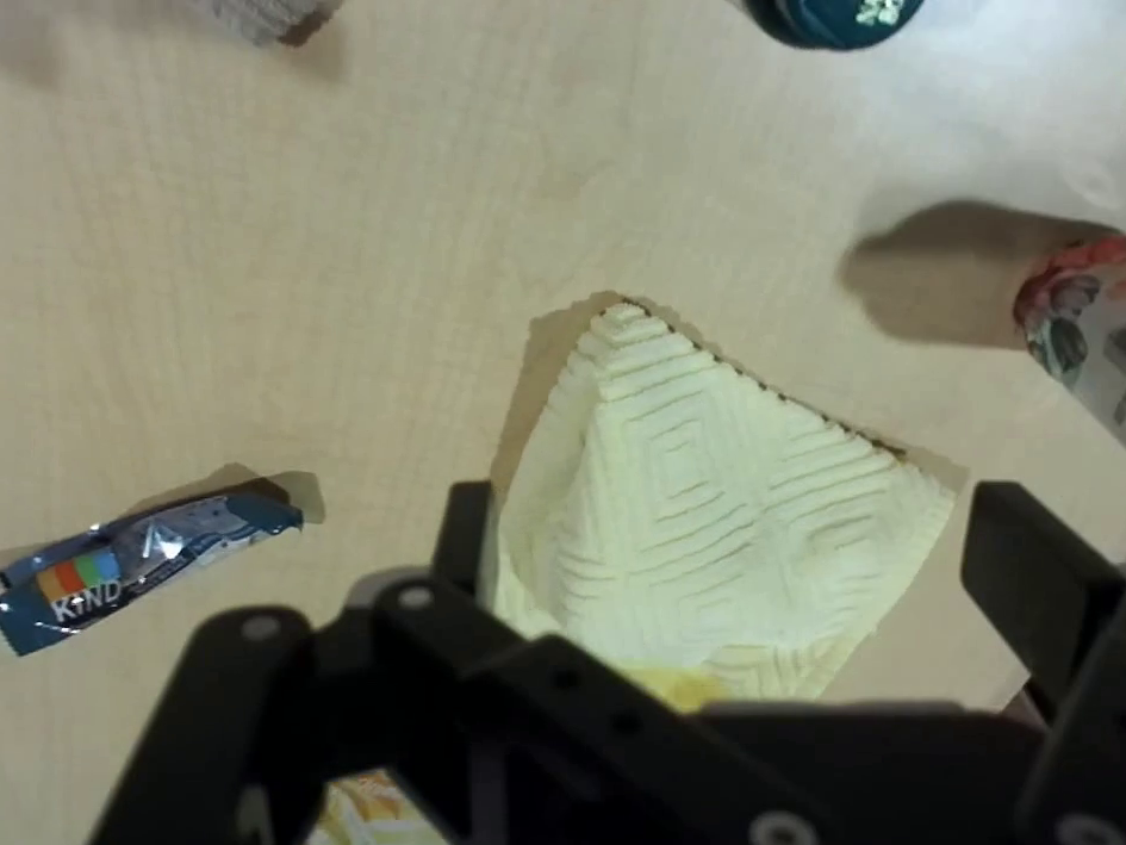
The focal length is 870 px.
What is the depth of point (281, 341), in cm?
39.5
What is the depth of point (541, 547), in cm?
44.5
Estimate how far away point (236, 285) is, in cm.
37.8
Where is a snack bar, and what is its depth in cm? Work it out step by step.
Pixel: (144, 560)
Endpoints: (122, 516), (156, 586)
Size in the image = sqrt((156 - 122)^2 + (586 - 516)^2) = 78 px
Physical size: about 4.0 cm
Depth = focal length * physical size / size in the image = 870 * 4.0 / 78 = 44.6 cm
